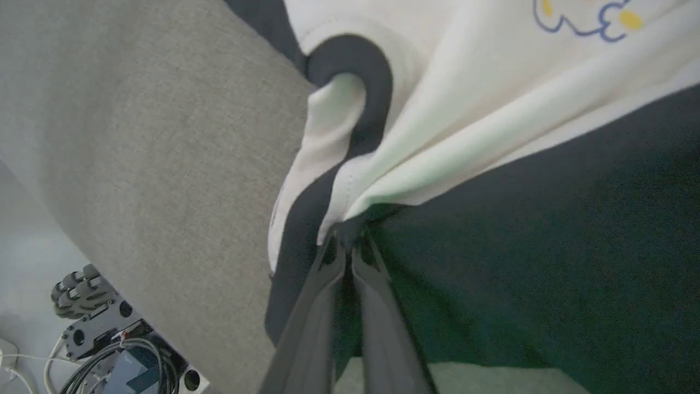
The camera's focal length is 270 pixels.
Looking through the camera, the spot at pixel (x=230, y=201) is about 5.4 inches away.
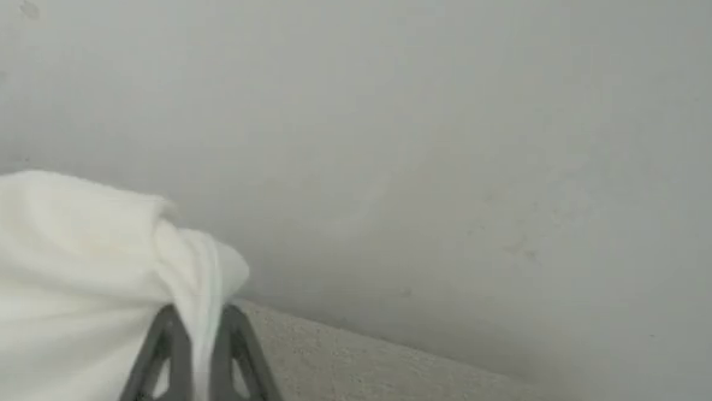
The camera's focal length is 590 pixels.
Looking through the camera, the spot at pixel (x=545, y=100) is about 12.7 inches away.
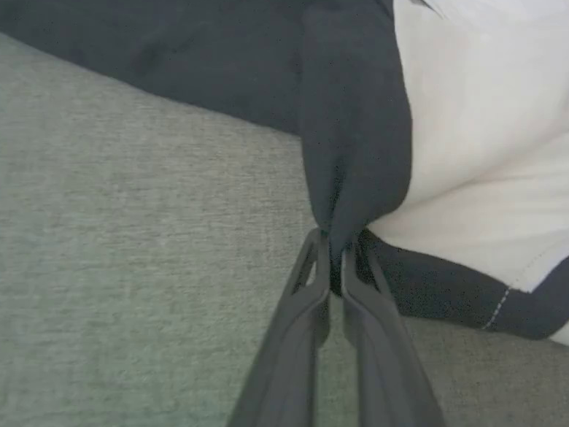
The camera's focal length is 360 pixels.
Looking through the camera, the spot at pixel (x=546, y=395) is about 4.5 inches away.
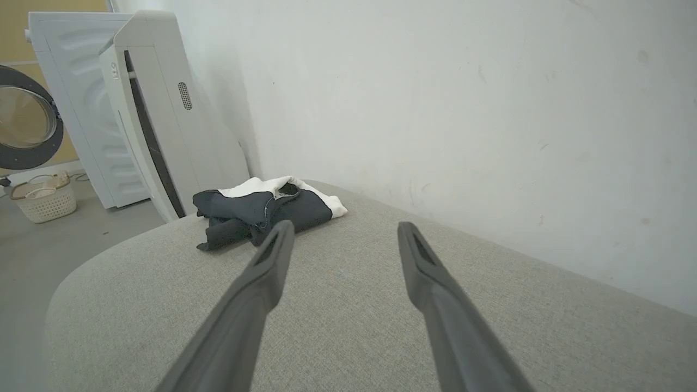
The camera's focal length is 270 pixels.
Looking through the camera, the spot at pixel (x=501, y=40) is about 16.2 inches away.
